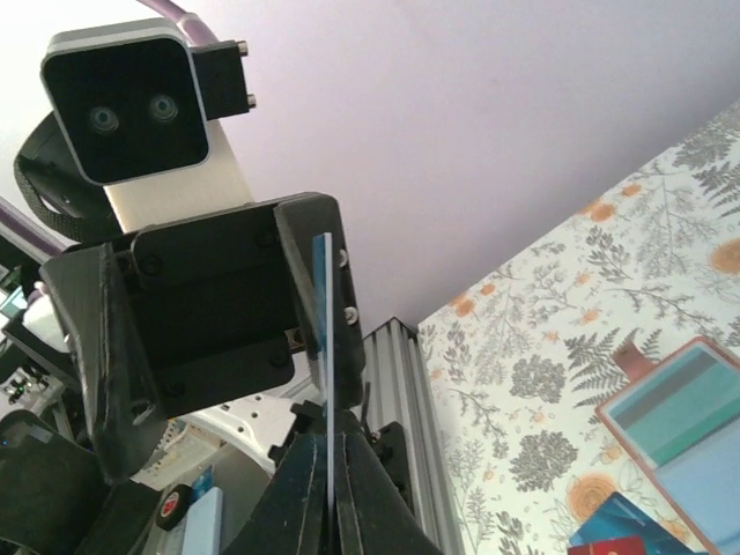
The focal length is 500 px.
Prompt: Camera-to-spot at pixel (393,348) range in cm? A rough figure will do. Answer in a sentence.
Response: The camera is separated from the spot at pixel (393,348) by 73 centimeters.

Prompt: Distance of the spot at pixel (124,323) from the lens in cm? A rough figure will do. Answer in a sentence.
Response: From where the picture was taken, the spot at pixel (124,323) is about 13 centimeters away.

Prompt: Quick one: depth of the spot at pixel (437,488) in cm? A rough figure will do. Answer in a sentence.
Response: Relative to the camera, the spot at pixel (437,488) sits at a depth of 51 centimeters.

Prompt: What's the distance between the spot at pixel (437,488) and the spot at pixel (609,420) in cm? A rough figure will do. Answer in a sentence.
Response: The distance from the spot at pixel (437,488) to the spot at pixel (609,420) is 18 centimeters.

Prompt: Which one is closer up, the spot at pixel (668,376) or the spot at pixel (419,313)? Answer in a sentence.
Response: In this photo, of the spot at pixel (668,376) and the spot at pixel (419,313), the one closer to the camera is the spot at pixel (668,376).

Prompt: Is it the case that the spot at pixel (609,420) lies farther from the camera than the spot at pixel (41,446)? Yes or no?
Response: no

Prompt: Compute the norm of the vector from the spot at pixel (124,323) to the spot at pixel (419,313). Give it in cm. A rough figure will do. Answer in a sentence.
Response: As the crow flies, the spot at pixel (124,323) to the spot at pixel (419,313) is 68 centimeters.

